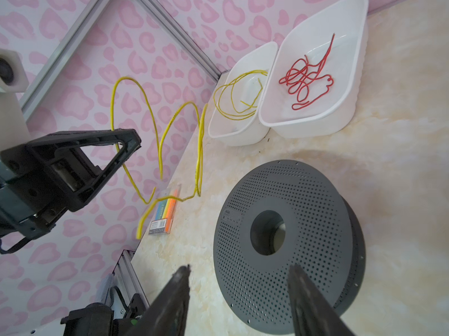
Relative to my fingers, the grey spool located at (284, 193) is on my right.
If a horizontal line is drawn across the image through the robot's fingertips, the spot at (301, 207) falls above it.
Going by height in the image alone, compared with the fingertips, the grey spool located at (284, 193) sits higher.
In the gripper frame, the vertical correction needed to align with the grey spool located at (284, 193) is 5 cm down.
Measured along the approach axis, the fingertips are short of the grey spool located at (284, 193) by 15 cm.
